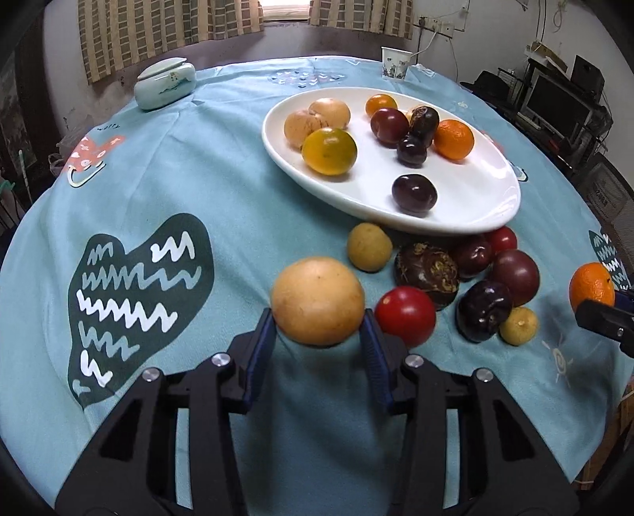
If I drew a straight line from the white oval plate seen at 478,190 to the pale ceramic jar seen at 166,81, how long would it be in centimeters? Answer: Around 51.6 cm.
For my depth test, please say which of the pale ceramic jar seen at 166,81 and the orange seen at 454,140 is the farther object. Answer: The pale ceramic jar.
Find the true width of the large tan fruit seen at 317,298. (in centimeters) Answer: Around 4.4 cm.
